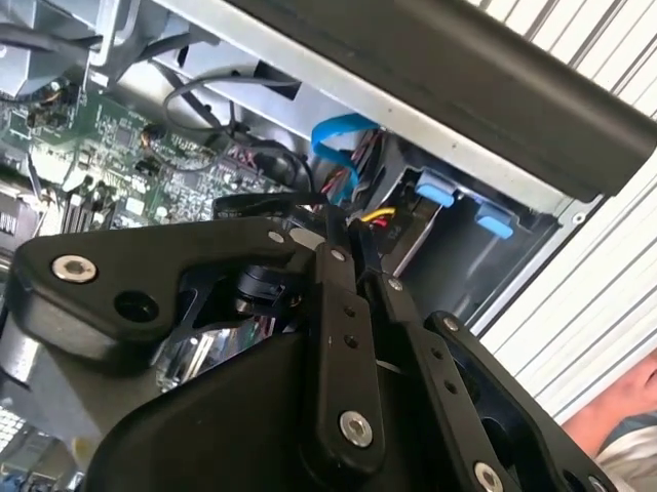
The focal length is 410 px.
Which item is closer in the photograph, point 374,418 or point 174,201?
point 374,418

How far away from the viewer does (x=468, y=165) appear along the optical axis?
0.157m

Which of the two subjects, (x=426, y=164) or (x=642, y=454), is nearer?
(x=426, y=164)

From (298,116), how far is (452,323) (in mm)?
147

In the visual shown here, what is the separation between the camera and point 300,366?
0.264 ft

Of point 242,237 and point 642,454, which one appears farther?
point 642,454

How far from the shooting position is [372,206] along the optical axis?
196 mm

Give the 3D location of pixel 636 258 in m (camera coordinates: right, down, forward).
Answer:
(0.279, 0.012, 0.362)

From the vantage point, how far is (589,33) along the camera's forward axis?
28.1 centimetres

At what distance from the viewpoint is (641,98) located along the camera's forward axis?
30.0 centimetres

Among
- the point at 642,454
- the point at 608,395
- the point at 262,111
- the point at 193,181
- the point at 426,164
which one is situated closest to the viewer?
the point at 426,164

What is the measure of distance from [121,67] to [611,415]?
710 mm

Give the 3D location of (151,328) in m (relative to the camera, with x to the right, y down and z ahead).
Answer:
(-0.029, 0.014, 0.067)

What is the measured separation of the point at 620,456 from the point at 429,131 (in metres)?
0.796

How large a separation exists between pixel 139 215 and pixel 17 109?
114mm

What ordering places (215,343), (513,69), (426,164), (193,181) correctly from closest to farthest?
(513,69)
(426,164)
(193,181)
(215,343)

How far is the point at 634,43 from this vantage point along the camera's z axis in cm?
28.3

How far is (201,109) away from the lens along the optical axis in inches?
11.69

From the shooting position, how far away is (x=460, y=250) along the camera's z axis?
0.245 meters

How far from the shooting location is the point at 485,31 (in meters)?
0.140

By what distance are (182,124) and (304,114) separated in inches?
5.54

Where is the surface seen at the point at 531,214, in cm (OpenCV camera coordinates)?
(9.0, -1.4, 17.8)
